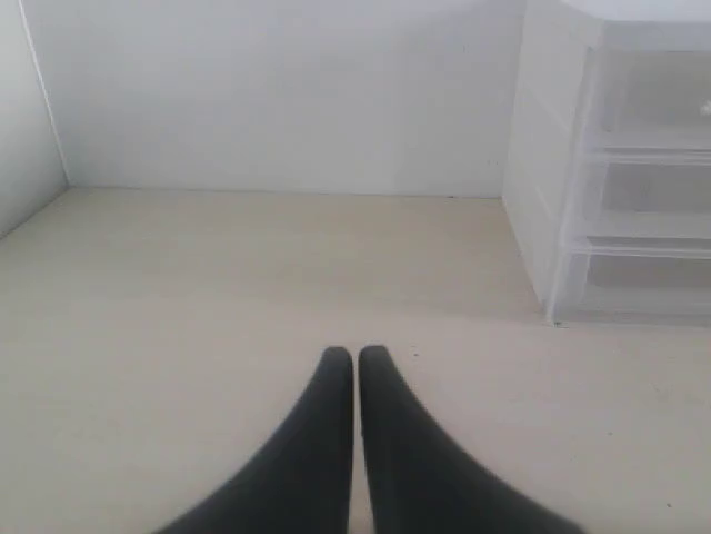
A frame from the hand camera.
> Need the closer of the side wall at [28, 111] and pixel [540, 421] to the camera.
Going with pixel [540, 421].
> Where along the depth axis is pixel [311, 497], counting from the camera in inches?
That's 2.5 in.
> Nearer to camera: pixel [508, 105], or pixel [580, 437]?
Pixel [580, 437] is closer.
